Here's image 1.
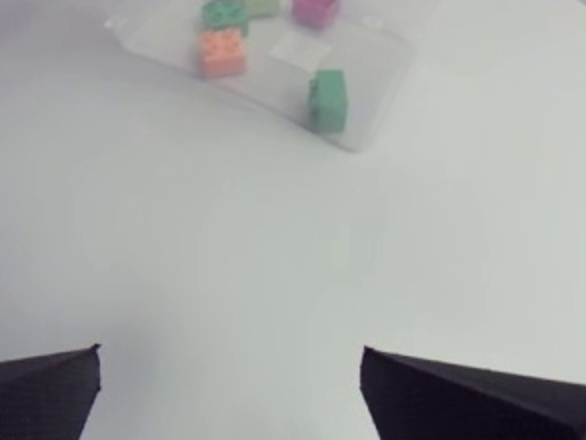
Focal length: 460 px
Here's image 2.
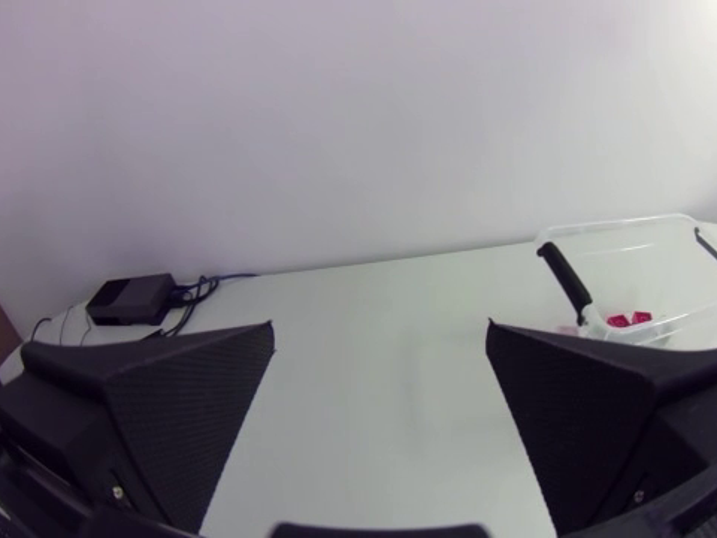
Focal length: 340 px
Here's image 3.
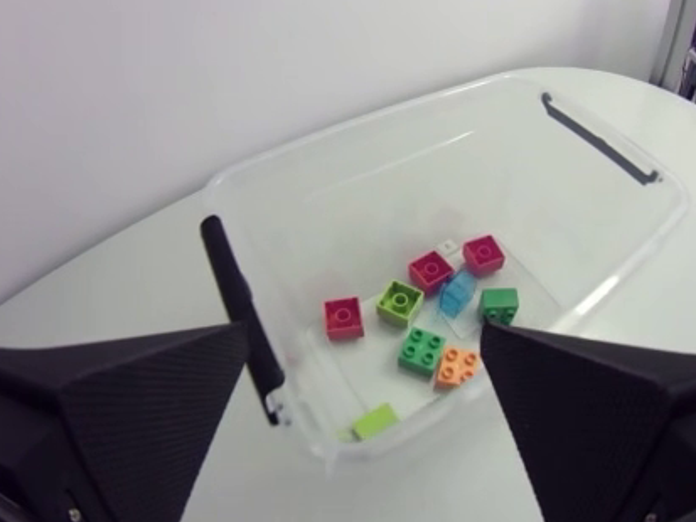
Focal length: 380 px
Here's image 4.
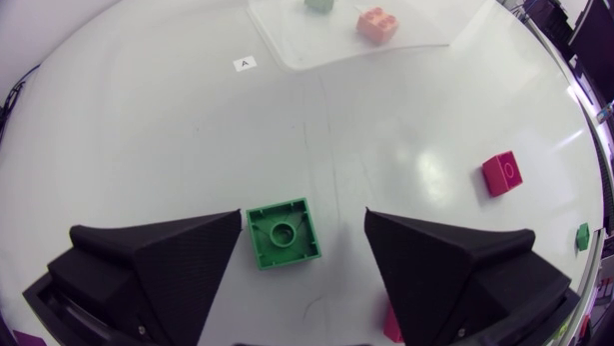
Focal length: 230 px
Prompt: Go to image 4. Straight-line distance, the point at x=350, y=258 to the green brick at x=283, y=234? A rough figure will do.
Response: 46 mm

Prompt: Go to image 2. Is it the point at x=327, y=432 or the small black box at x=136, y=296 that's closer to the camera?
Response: The point at x=327, y=432

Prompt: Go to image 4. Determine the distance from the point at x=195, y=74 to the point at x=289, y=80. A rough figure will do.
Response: 84 mm

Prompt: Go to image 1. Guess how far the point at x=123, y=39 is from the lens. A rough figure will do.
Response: 342 mm

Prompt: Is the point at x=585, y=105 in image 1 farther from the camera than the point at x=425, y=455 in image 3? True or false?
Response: True

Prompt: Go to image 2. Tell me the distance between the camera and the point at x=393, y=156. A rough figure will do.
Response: 572 mm

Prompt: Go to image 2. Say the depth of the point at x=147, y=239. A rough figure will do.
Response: 680 mm

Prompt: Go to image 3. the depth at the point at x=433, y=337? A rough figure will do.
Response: 312 mm

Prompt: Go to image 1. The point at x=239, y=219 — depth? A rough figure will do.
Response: 289 mm

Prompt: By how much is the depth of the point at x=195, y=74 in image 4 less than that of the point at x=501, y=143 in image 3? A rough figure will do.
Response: 153 mm

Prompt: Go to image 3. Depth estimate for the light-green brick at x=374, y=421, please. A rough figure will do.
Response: 265 mm

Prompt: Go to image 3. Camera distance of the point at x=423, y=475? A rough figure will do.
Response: 263 mm

